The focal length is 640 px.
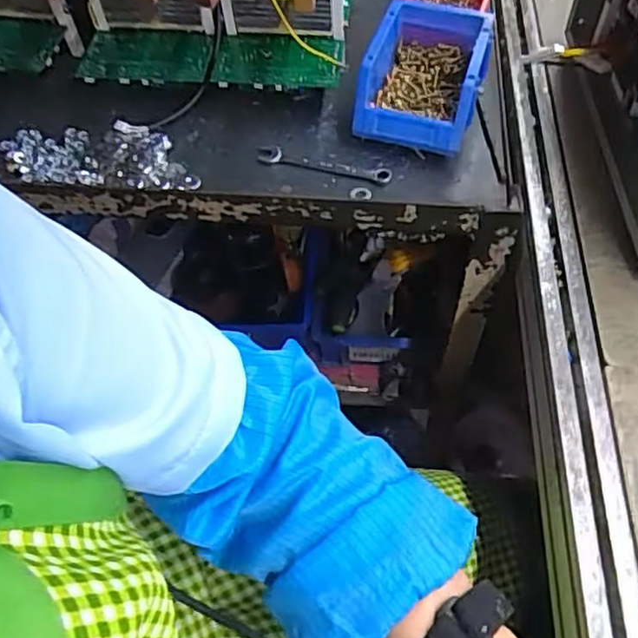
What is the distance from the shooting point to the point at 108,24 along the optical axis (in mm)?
674

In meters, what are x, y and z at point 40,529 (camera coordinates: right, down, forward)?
(-0.096, 0.073, 0.235)

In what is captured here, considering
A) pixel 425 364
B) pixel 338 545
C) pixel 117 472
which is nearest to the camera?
pixel 117 472

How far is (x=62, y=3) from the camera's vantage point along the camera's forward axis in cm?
67.6

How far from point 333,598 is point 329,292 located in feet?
2.501

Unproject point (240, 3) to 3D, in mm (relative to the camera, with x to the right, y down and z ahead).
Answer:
(-76, -315, 641)

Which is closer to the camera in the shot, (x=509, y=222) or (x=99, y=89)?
(x=509, y=222)

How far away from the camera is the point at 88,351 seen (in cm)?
26.7

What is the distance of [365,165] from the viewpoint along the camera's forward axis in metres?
0.608

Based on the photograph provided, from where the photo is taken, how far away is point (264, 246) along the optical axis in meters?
0.803

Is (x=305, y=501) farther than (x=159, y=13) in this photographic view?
No

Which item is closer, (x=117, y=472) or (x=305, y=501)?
(x=117, y=472)

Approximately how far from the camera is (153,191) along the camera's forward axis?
1.959 feet

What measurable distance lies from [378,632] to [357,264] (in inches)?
29.91

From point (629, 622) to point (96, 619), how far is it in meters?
0.348

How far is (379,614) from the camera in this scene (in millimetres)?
308

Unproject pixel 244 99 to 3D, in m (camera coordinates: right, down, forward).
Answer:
(-0.074, -0.224, 0.658)

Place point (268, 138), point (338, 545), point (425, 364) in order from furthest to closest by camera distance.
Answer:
1. point (425, 364)
2. point (268, 138)
3. point (338, 545)

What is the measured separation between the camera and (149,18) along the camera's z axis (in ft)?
2.159

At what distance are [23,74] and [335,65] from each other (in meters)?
0.313

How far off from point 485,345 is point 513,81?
40.1cm

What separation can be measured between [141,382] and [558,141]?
54.9 centimetres

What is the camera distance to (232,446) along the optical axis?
0.320 metres
